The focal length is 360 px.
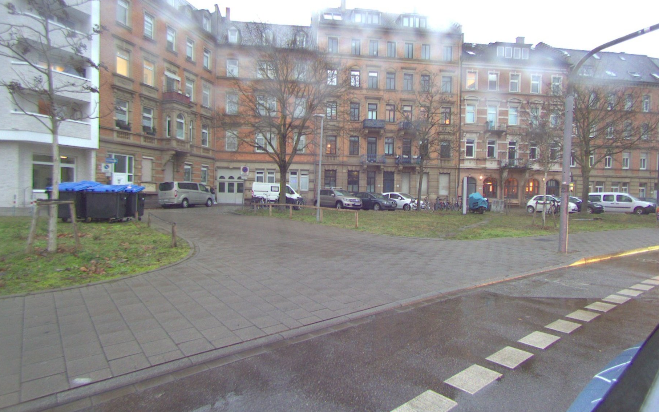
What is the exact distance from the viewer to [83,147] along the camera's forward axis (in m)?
23.7

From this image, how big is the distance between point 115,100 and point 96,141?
20893mm

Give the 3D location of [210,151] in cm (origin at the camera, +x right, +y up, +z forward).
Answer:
(-1193, 526, 3569)

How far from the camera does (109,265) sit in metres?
6.38

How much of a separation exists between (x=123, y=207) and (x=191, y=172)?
786 inches

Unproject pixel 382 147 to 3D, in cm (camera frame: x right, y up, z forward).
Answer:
(572, 608, 3894)

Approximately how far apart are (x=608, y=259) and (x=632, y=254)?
1.49m

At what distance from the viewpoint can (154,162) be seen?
28883 millimetres

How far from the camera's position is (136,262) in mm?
6766

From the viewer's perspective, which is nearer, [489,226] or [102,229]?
[102,229]

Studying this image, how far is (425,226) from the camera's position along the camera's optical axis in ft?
50.0

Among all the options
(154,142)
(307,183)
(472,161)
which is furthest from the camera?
(472,161)

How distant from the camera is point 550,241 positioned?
460 inches

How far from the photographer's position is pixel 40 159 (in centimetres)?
2610

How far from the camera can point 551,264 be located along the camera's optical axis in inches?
338

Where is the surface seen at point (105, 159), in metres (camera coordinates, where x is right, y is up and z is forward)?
(-14.69, 2.92, 23.12)

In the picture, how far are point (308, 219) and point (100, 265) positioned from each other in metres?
10.7

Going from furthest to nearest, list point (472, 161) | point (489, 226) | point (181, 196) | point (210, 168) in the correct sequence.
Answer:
point (472, 161) > point (210, 168) > point (181, 196) > point (489, 226)

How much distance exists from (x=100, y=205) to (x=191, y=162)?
67.4 ft

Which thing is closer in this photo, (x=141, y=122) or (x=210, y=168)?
(x=141, y=122)

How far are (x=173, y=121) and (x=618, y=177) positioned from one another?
48.9 metres

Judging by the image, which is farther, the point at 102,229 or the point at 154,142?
the point at 154,142

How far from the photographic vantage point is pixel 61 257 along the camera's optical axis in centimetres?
667
